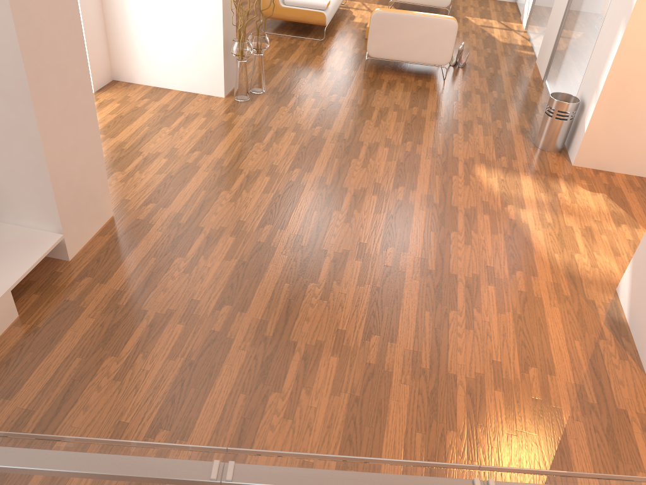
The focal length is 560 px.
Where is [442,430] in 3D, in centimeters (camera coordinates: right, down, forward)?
(53, 83, 247)

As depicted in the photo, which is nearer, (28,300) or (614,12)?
(28,300)

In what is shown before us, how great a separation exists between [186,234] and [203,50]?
2.31m

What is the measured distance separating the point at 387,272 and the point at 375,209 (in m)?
0.68

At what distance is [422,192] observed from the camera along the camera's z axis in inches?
163

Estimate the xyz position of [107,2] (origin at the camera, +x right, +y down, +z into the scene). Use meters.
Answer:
(-1.91, -2.13, 4.96)

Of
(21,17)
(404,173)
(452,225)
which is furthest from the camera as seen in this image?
(404,173)

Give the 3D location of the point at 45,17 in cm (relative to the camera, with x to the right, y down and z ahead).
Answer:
(-129, -104, 260)

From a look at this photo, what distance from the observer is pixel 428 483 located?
56.8 inches

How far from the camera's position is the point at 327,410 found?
8.20 feet

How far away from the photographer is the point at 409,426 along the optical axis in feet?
8.10

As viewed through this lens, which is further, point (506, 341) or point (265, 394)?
point (506, 341)

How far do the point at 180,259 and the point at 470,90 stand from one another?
4.01 m

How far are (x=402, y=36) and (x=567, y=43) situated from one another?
1.67 metres

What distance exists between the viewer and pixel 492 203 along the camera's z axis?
410 cm

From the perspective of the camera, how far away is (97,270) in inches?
123

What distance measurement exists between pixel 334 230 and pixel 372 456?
1639 mm

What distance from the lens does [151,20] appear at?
16.3 feet

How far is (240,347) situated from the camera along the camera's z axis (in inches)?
109

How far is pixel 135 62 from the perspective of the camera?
524cm

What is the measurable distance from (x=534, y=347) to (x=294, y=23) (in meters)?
5.92

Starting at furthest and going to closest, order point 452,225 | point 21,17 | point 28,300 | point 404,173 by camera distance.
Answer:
point 404,173 > point 452,225 > point 28,300 > point 21,17

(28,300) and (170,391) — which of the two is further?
(28,300)
